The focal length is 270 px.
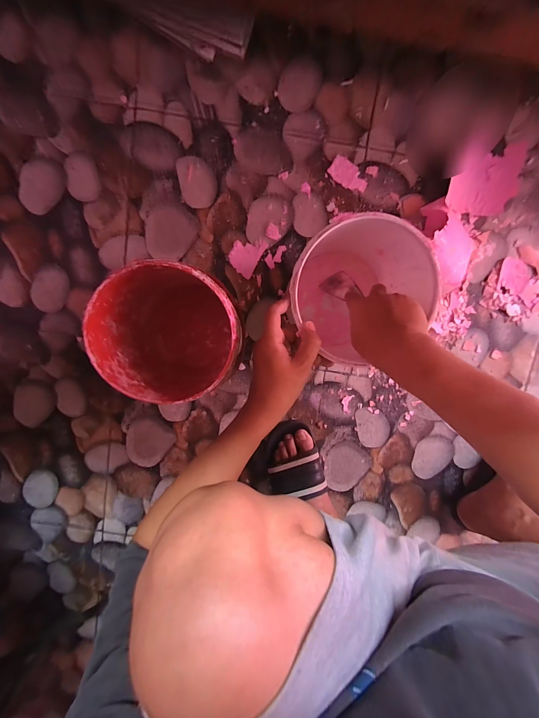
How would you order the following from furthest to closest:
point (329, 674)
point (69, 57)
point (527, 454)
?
point (69, 57) > point (527, 454) > point (329, 674)

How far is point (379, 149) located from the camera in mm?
467

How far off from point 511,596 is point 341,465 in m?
0.294

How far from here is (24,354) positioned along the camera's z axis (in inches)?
20.09

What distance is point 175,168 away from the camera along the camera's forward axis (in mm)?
468

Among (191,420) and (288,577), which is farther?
(191,420)

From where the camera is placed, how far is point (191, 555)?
17.0 centimetres

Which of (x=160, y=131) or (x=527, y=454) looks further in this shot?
(x=160, y=131)

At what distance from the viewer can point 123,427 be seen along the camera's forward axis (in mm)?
527

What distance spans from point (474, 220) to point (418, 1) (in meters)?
0.310

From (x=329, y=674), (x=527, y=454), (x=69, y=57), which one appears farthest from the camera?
(x=69, y=57)

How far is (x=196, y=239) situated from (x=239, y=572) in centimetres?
48.6

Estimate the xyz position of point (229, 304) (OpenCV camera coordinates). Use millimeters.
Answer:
(-48, -65, 322)

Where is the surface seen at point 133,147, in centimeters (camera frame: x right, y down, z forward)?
(-23.2, -36.1, 45.9)

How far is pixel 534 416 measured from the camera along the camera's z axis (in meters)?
0.229

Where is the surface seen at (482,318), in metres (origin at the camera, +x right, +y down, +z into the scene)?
(0.406, -0.077, 0.513)

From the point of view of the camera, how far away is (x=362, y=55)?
1.467ft

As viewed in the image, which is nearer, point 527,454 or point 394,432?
point 527,454

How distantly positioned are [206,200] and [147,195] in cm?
10.3

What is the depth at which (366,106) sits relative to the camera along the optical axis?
46.0 cm

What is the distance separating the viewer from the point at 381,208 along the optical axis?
0.482 metres

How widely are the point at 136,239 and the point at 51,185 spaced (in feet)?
0.555

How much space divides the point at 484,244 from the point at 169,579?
2.157 feet
